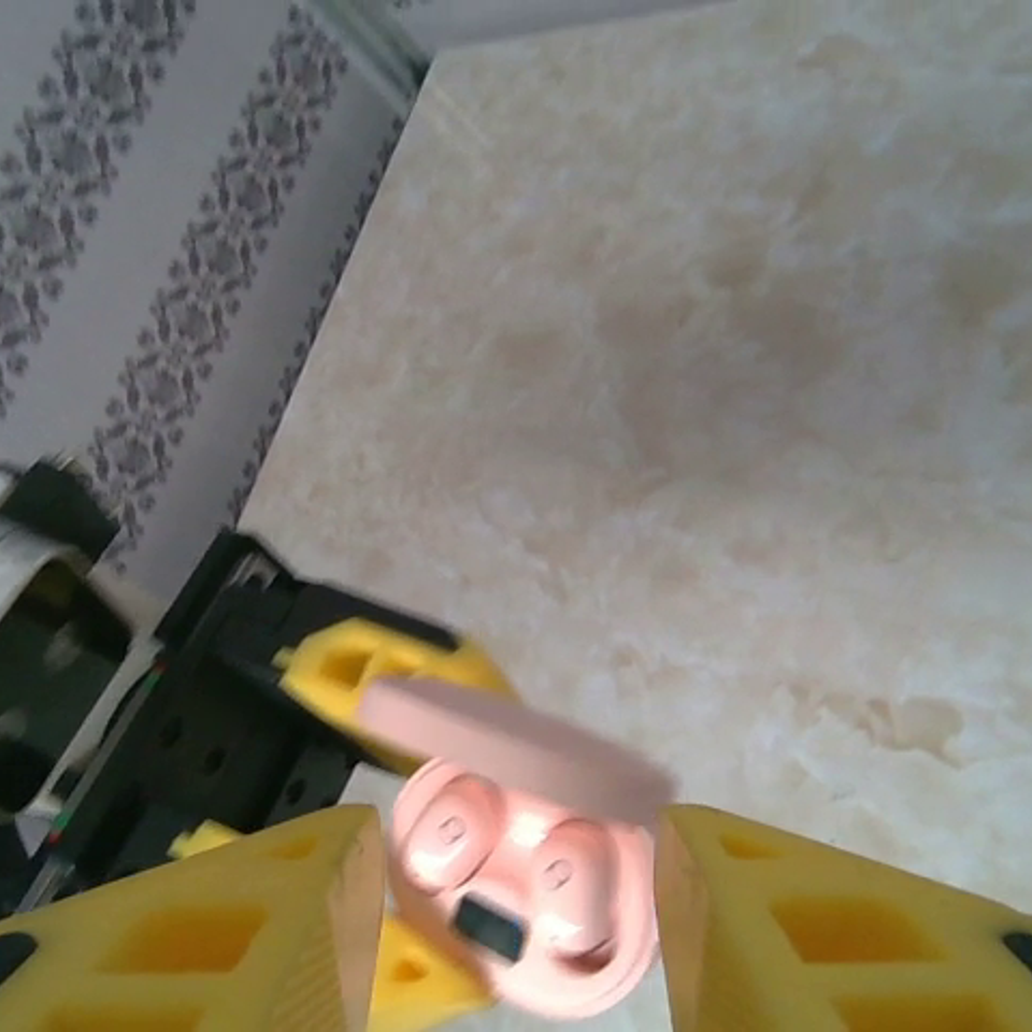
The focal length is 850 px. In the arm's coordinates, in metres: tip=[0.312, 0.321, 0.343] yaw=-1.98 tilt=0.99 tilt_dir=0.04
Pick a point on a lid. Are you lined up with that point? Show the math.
Lid: pixel (521, 747)
Going straight down, the gripper lands at: (952, 867)
Offset right in the picture ≈ -0.018 m
Offset up in the picture ≈ 0.015 m
Picture right, in the arm's axes = (cos(yaw), sin(yaw)) = (cos(-1.98), sin(-1.98)) = (-0.398, -0.917)
Picture up, in the arm's axes = (-sin(yaw), cos(yaw)) = (0.917, -0.398)
Move = offset right × picture right + offset up × picture up = -0.018 × (-0.398, -0.917) + 0.015 × (0.917, -0.398) = (0.021, 0.011) m
Goal = tip + move = (0.312, 0.321) + (0.021, 0.011) = (0.333, 0.332) m
Length of the move = √(0.021² + 0.011²) = 0.024 m
Lined up (within 0.02 m)? 0.024 ≥ 0.02, so no
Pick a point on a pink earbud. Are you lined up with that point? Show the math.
Pink earbud: pixel (572, 861)
Going straight down, the gripper lands at: (952, 867)
Offset right in the picture ≈ -0.026 m
Offset up in the picture ≈ -0.001 m
Picture right, in the arm's axes = (cos(yaw), sin(yaw)) = (cos(-1.98), sin(-1.98)) = (-0.398, -0.917)
Picture up, in the arm's axes = (-sin(yaw), cos(yaw)) = (0.917, -0.398)
Move = offset right × picture right + offset up × picture up = -0.026 × (-0.398, -0.917) + (-0.001) × (0.917, -0.398) = (0.009, 0.024) m
Goal = tip + move = (0.312, 0.321) + (0.009, 0.024) = (0.321, 0.345) m
Length of the move = √(0.009² + 0.024²) = 0.026 m
Lined up (within 0.02 m)? 0.026 ≥ 0.02, so no
